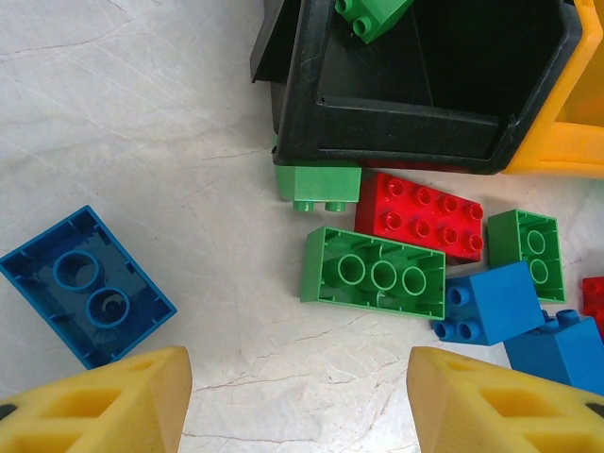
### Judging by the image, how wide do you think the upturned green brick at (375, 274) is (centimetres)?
3.1 cm

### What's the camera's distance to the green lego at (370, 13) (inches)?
7.7 in

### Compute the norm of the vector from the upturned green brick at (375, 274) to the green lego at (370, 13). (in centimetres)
13.7 cm

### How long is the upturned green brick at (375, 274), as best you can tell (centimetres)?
6.6 cm

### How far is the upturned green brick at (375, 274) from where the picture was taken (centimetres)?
16.9 cm

